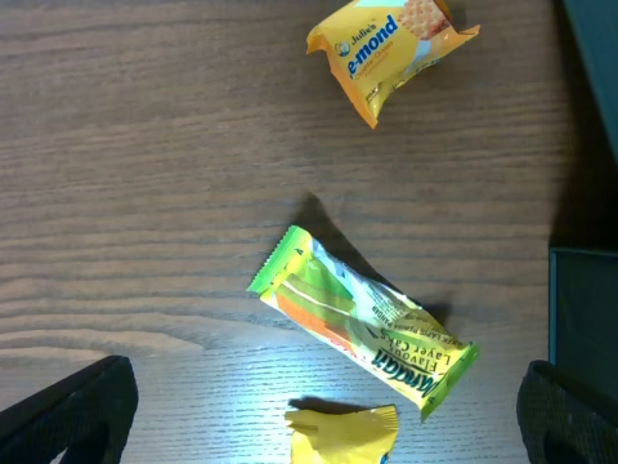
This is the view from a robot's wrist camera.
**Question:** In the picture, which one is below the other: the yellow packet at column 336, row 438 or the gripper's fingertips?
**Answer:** The yellow packet at column 336, row 438

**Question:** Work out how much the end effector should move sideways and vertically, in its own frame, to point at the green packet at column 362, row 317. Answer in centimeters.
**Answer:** Right 2 centimeters / down 7 centimeters

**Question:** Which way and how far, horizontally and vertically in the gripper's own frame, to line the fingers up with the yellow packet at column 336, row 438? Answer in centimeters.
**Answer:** Right 1 centimeter, then down 13 centimeters

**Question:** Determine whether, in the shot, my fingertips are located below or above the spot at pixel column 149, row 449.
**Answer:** Above

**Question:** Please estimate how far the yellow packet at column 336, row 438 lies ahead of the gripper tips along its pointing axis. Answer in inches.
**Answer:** 3 inches

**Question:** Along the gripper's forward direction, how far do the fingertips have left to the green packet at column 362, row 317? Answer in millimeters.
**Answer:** 111 millimeters

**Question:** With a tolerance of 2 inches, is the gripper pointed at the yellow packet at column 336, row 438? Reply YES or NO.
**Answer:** NO

